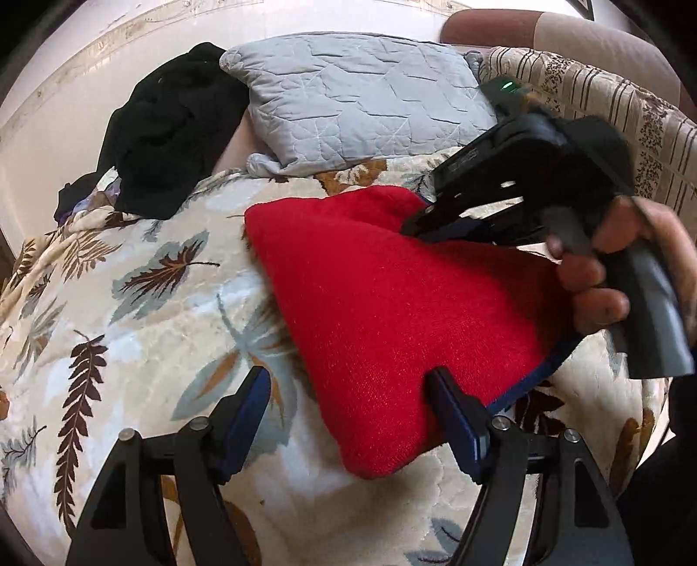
Compare the depth of point (x=412, y=274) and the leaf-patterned blanket at (x=131, y=305). Which is farther? -> the leaf-patterned blanket at (x=131, y=305)
Point to a black garment, then give the depth in centimeters. -> (x=174, y=131), 34.6 centimetres
What distance separates the grey quilted pillow at (x=357, y=96) from the camera? -> 36.8 centimetres
Is point (x=400, y=172) located more distant from the camera compared to the red knit garment at (x=384, y=305)? -> yep
